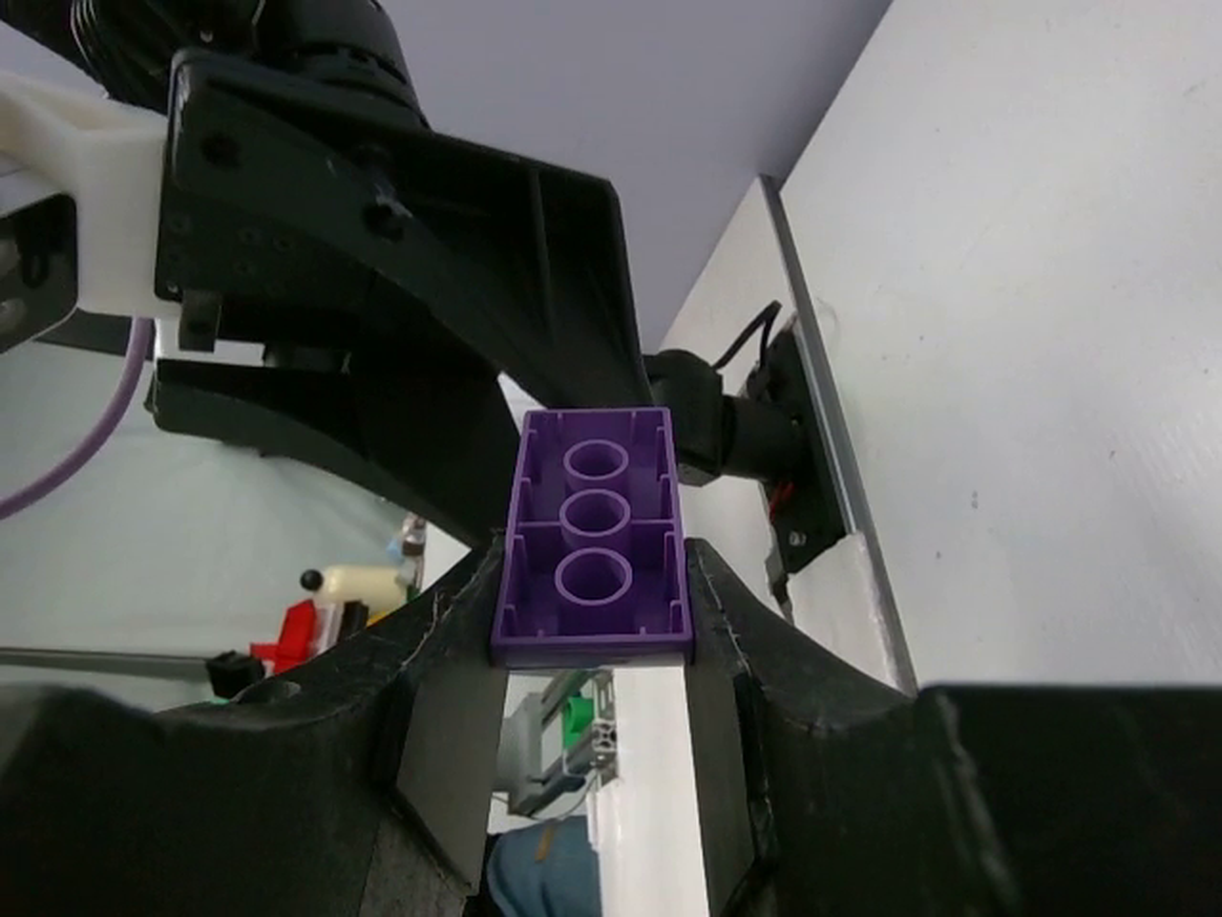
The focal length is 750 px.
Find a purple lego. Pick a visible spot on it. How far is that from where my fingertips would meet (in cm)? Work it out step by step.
Where the fingertips would meet: pixel (599, 547), depth ~ 14.9 cm
Purple lego: pixel (596, 574), depth ~ 12.7 cm
Forward = object depth - fingertip depth = 12.7 - 14.9 = -2.2 cm
Right of the fingertips ~ 0.0 cm
Down from the fingertips ~ 0.2 cm
Total distance = sqrt(forward**2 + right**2 + down**2) = sqrt((-2.2)**2 + 0.0**2 + 0.2**2) = 2.2 cm
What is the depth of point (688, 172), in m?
0.73
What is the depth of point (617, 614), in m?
0.12
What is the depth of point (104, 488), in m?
2.68
